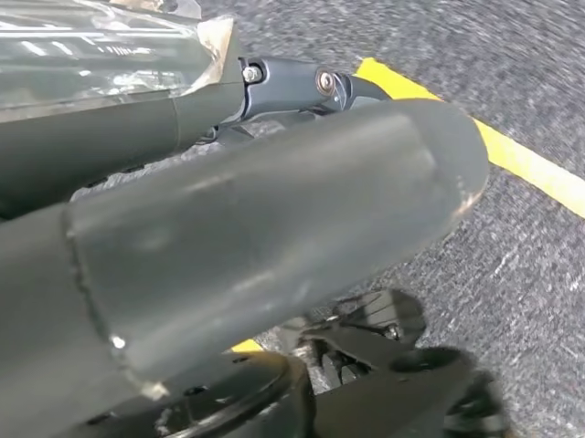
Which is closer: the point at (x=511, y=296), the point at (x=294, y=28)?
A. the point at (x=294, y=28) B. the point at (x=511, y=296)
Answer:
B. the point at (x=511, y=296)
Which is closer: the point at (x=294, y=37), the point at (x=535, y=122)?
A. the point at (x=535, y=122) B. the point at (x=294, y=37)
Answer:
A. the point at (x=535, y=122)
Along the viewing direction, how far away is the point at (x=537, y=270)?
A. 42.0 cm B. 89.4 cm C. 190.3 cm
Answer:
A. 42.0 cm
is the point at (x=489, y=301) closer than 30 cm to the camera
A. Yes B. No
Answer:
B. No
How far does the point at (x=537, y=270) sit from the point at (x=534, y=255)?
Answer:
1.6 cm
Estimate how far from the lens the point at (x=534, y=255) is.
A. 42.1 cm B. 12.1 cm C. 22.6 cm
Answer:
A. 42.1 cm
For the log: distance between the point at (x=511, y=296) and the point at (x=535, y=122)?
A. 30.4 cm B. 12.2 cm C. 19.2 cm
Answer:
C. 19.2 cm
